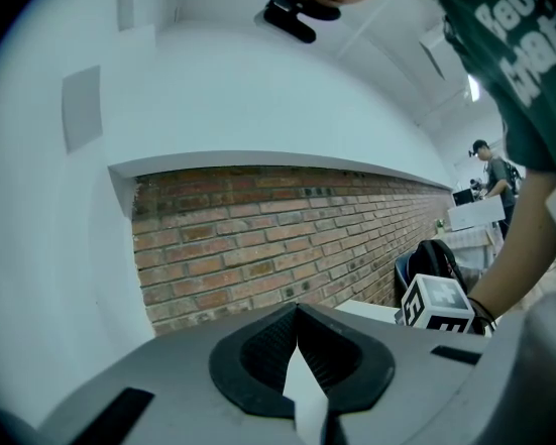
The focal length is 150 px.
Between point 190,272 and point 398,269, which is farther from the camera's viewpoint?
point 398,269

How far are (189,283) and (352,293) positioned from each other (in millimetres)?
727

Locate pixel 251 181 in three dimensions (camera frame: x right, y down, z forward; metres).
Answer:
(-0.113, -0.177, 0.643)

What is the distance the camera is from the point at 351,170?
0.854 m

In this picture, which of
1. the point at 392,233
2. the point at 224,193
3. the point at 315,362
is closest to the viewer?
the point at 315,362

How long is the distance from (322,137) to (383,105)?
1.619 meters

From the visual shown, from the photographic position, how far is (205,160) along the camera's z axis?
0.501 metres

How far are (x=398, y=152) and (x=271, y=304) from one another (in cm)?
147.6

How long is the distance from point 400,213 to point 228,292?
4.483 feet

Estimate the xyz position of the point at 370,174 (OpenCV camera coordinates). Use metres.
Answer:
(0.700, -0.380, 1.020)

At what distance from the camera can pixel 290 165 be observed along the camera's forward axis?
73.3cm

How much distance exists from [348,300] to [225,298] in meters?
0.571

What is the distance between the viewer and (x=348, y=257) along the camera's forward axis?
0.719 metres

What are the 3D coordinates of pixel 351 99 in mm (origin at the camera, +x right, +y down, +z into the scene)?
(577, -1022, 979)

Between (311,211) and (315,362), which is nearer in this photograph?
(315,362)

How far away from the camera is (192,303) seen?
1.443 feet

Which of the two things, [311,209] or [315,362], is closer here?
[315,362]

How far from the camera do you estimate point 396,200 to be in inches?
42.61

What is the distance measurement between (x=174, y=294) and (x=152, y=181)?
1.391 ft

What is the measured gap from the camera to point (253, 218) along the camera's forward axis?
602 mm

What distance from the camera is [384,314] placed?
439mm

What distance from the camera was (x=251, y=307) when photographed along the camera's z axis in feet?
1.643

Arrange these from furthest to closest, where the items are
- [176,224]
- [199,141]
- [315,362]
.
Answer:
1. [176,224]
2. [199,141]
3. [315,362]
